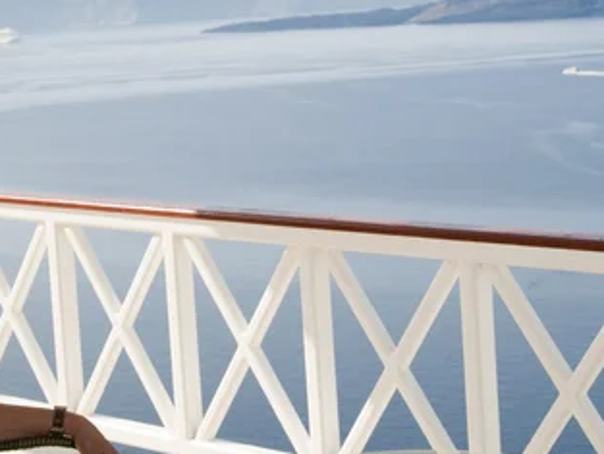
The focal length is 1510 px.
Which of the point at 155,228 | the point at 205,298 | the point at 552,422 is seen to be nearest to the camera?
the point at 552,422

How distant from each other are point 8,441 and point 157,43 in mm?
27410

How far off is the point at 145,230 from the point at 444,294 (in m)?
1.19

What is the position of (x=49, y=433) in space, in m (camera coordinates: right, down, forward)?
(-0.49, 0.40, 2.91)

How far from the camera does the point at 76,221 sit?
514cm

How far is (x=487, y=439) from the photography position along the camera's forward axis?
13.5 ft

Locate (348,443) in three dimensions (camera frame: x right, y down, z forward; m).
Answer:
(0.14, 0.64, 4.47)

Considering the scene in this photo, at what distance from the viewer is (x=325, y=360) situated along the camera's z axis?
4.51 m

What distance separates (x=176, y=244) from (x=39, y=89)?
92.3ft

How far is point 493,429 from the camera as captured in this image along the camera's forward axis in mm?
4115

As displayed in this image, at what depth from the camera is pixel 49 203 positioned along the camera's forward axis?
5.18 m

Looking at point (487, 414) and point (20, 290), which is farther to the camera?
point (20, 290)

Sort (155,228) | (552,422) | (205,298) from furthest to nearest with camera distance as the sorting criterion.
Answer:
(205,298) → (155,228) → (552,422)

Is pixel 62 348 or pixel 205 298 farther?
pixel 205 298

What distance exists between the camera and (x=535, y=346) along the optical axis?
13.0ft

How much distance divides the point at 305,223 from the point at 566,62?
958 inches

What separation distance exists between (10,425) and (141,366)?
216cm

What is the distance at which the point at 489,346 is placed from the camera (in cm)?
407

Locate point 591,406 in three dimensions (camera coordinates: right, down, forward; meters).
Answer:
(0.73, 0.45, 3.85)

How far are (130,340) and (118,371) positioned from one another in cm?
1198

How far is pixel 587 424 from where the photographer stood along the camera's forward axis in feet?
12.8

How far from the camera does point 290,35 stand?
31124mm

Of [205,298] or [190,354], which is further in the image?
[205,298]
